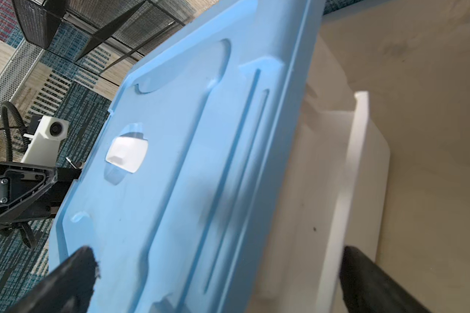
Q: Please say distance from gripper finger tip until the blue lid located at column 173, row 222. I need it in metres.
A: 0.029
